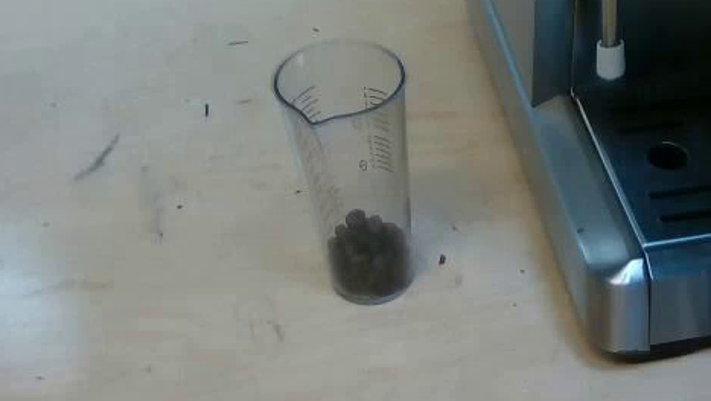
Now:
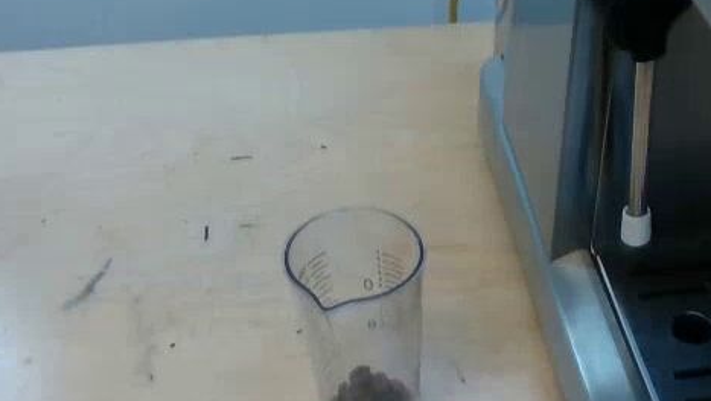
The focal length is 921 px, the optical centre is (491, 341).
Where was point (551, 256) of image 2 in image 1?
[533, 102]
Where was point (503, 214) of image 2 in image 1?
[491, 83]
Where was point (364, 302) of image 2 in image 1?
[350, 117]
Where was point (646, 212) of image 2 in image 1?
[619, 43]
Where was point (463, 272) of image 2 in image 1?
[453, 135]
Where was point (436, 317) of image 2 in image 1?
[428, 175]
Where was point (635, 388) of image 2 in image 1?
[611, 206]
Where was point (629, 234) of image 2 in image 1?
[604, 66]
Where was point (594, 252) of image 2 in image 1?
[574, 95]
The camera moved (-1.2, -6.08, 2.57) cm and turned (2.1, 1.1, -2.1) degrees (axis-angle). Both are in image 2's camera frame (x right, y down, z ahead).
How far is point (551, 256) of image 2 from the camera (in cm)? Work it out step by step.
Match in image 1: (533, 102)
Lens distortion: small
Corrected for the turn = (533, 102) rotated by (-2.1, -1.1, 2.1) degrees = (523, 139)
Shift in y = 139 - 256 = -117 px
Pixels from centre = 139 - 341 = -202 px
Depth = (focal length * move down - pixels from centre * move ahead) / shift = (921 * (-6.08) - (-202) * 2.57) / (-117) = (-5599.68 - (-519.14)) / (-117) = -5080.54 / (-117) = 43.4 cm
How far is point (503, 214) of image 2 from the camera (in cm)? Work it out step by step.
Match in image 1: (491, 83)
Lens distortion: small
Corrected for the turn = (491, 83) rotated by (-2.1, -1.1, 2.1) degrees = (482, 119)
Shift in y = 119 - 214 = -95 px
Pixels from centre = 119 - 341 = -222 px
Depth = (focal length * move down - pixels from centre * move ahead) / shift = (921 * (-6.08) - (-222) * 2.57) / (-95) = (-5599.68 - (-570.54)) / (-95) = -5029.14 / (-95) = 52.9 cm
